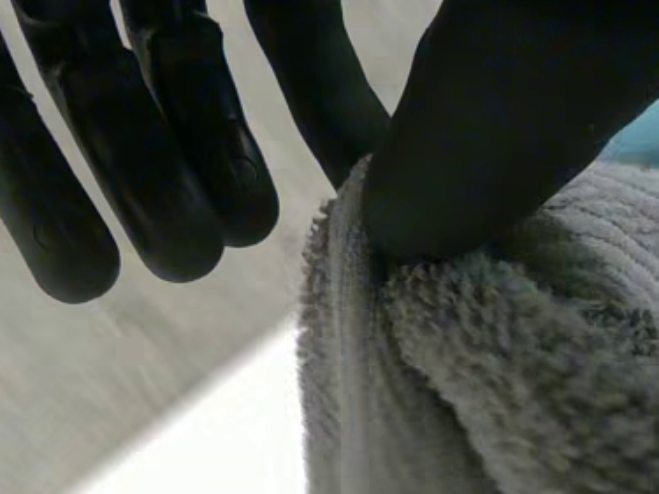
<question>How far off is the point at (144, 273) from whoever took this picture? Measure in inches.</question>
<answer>26.8 inches.</answer>
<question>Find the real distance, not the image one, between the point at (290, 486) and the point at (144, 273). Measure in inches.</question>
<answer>12.2 inches.</answer>
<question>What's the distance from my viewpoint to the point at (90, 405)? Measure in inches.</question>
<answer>25.6 inches.</answer>
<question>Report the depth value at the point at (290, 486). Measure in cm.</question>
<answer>45.2 centimetres.</answer>
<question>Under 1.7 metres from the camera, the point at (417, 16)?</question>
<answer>Yep.</answer>
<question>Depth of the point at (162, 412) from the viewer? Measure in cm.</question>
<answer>68.6 centimetres.</answer>
